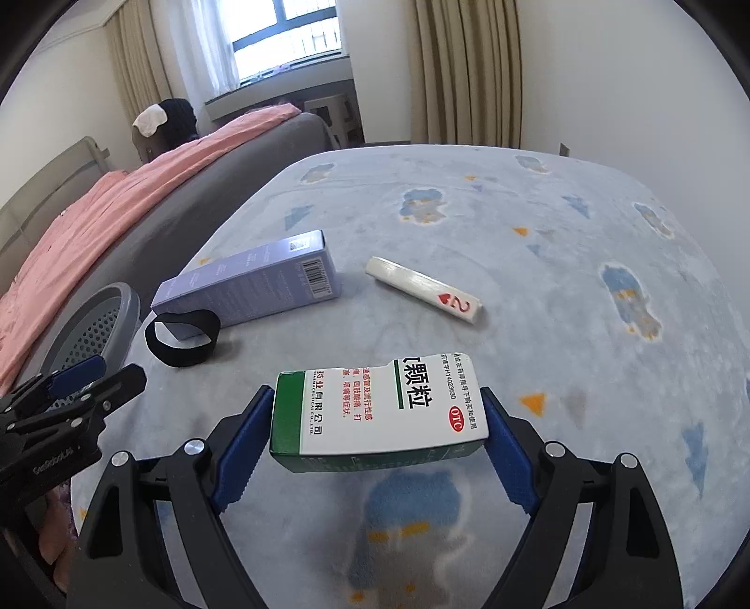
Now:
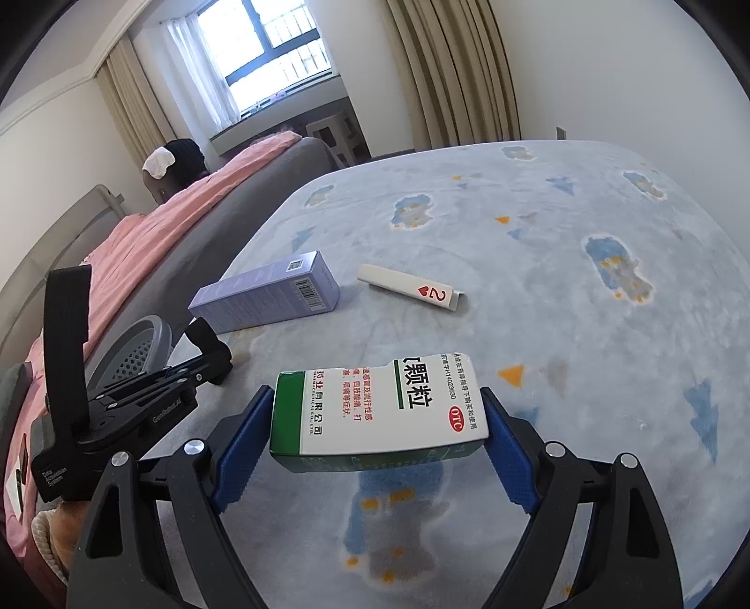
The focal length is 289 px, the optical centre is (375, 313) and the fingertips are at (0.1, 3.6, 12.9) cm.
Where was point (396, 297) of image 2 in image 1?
[408, 300]
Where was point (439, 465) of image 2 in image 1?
[455, 492]
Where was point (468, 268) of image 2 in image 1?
[488, 278]
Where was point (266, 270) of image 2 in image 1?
[261, 251]
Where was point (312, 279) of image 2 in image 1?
[324, 259]
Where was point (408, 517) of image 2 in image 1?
[421, 552]
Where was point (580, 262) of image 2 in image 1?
[597, 290]
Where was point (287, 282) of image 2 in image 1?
[292, 263]
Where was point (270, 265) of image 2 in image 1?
[265, 245]
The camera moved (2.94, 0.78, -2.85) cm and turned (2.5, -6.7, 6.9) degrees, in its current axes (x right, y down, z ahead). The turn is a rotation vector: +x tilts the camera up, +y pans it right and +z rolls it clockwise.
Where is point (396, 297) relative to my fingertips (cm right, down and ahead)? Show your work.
Same point in image 1: (408, 300)
Lens distortion: small
With the camera's turn undone = (408, 300) rotated by (-2.5, 6.7, -6.9) degrees = (442, 306)
Parallax in x = 442 - 396 = 46 px
Pixels from centre = 442 - 375 = 67 px
Depth = (focal length * move right - pixels from centre * move ahead) / parallax = (289 * 2.94 - 67 * (-2.85)) / 46 = (849.66 - (-190.95)) / 46 = 1040.61 / 46 = 22.6 cm
Right of the camera = (x - centre x) * depth / focal length = (396 - 375) * 22.6 / 289 = 1.6 cm
Down from the camera = (y - centre y) * depth / focal length = (297 - 313) * 22.6 / 289 = -1.3 cm
Offset = (right, down, depth) - fingertips = (1.6, -1.3, 22.6) - (0.1, 3.6, 12.9) = (1.5, -4.9, 9.7) cm
Would the fingertips close on that exact spot? no
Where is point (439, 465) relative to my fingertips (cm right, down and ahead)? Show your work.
Same point in image 1: (455, 492)
Lens distortion: too large to triangulate
Depth by eye: about 13.3 cm
Right of the camera: about 3.3 cm
Down from the camera: about 7.9 cm
Offset = (right, down, depth) - fingertips = (3.3, 7.9, 13.3) - (0.1, 3.6, 12.9) = (3.2, 4.3, 0.4) cm
Would the fingertips close on that exact spot? no
